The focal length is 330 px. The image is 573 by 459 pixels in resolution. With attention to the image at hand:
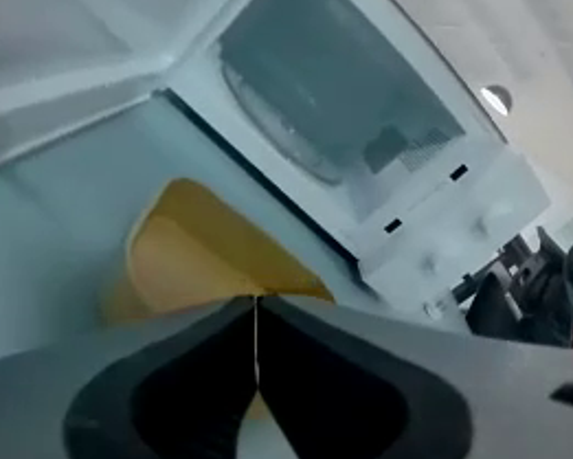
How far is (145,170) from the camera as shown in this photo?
254 mm

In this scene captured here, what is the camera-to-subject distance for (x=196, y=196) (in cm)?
20.3

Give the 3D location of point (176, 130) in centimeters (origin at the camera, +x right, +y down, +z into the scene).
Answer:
(-11.6, -10.1, 32.6)

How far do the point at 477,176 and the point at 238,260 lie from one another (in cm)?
30.1

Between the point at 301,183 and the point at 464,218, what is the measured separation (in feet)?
0.645

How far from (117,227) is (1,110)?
0.105 metres

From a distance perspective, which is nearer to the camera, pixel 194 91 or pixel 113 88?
pixel 113 88

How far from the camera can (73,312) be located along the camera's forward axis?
15.1 cm

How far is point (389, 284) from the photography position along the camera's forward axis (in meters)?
0.429

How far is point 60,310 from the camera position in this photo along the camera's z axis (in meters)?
0.145

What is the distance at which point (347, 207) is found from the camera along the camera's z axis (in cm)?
43.7

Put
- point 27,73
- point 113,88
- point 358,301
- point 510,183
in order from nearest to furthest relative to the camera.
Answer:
point 27,73 → point 113,88 → point 510,183 → point 358,301

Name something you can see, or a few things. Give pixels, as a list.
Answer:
- container (194,242)

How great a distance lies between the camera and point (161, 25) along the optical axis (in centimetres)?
20.4

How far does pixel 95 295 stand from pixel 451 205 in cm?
37.1

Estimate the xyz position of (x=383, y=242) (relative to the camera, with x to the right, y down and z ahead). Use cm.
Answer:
(12.4, 1.9, 43.2)

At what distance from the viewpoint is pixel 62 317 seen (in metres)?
0.144

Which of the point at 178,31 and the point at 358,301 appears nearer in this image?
the point at 178,31
